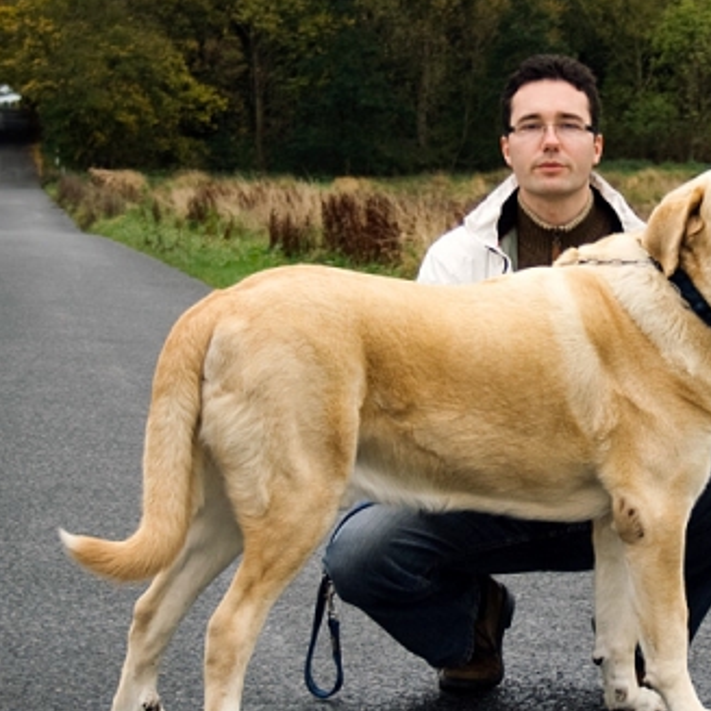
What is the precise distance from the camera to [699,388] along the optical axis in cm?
444

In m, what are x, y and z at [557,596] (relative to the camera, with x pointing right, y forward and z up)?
(0.78, 6.12, -0.93)

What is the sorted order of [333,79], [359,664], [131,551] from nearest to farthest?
1. [131,551]
2. [359,664]
3. [333,79]

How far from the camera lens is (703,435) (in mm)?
4437

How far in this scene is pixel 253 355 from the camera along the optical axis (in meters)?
4.09

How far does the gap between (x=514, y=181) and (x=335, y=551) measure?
4.65 feet

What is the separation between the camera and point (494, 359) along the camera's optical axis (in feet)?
14.2

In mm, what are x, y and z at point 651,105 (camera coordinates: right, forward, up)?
(14435, 76496, 12209)

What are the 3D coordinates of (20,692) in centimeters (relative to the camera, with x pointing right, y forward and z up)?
(-102, 492, -103)

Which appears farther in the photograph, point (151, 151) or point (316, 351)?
point (151, 151)

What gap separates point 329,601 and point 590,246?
136cm

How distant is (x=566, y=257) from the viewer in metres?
4.73

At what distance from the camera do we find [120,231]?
108 ft

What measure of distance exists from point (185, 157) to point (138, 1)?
746 cm

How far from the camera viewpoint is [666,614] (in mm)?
4351

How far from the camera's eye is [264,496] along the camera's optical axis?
411 cm

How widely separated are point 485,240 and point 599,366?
0.97 metres

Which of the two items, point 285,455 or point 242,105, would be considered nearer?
point 285,455

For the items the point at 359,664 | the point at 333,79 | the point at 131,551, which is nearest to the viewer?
the point at 131,551

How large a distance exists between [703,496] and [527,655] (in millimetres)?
959

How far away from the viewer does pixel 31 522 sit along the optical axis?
7.34 meters

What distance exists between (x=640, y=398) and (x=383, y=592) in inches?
37.9
